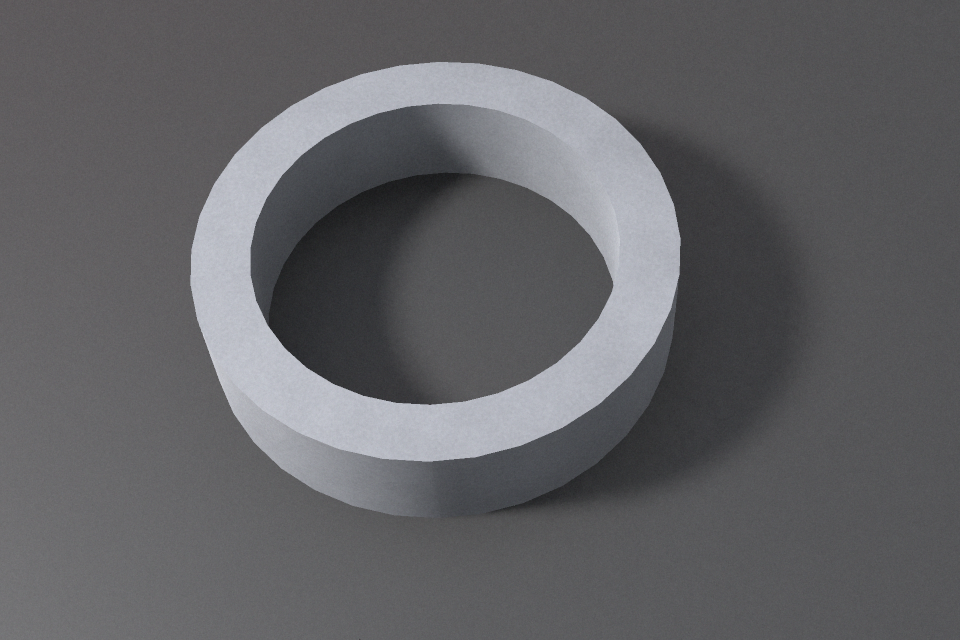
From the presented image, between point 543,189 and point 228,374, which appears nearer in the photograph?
point 228,374

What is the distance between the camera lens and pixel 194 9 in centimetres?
38.9

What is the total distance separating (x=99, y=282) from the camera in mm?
344

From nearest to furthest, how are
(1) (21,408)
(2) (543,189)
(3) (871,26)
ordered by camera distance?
1. (1) (21,408)
2. (2) (543,189)
3. (3) (871,26)

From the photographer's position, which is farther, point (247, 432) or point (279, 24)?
point (279, 24)

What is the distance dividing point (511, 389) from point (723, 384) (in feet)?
0.17

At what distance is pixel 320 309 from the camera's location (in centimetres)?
33.7

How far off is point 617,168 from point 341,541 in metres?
0.10

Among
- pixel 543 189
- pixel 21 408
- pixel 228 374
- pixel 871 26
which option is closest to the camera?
pixel 228 374

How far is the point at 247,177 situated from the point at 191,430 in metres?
0.06

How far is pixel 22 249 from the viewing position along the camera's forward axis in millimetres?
350

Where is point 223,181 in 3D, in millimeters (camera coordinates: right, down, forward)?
(-55, -29, 328)

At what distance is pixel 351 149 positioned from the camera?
1.120ft

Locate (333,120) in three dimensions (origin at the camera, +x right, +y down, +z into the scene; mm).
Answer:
(-32, -43, 336)

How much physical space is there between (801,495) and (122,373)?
5.70 inches

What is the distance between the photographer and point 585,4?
0.38 m

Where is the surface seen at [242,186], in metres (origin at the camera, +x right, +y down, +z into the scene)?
(-0.050, -0.028, 0.327)

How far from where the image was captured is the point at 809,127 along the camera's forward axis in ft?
1.18

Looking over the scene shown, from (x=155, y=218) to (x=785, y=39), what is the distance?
0.16 meters

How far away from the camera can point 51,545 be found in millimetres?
309

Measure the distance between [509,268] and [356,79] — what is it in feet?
0.18

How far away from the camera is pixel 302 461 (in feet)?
1.00

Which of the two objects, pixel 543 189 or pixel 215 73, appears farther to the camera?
pixel 215 73
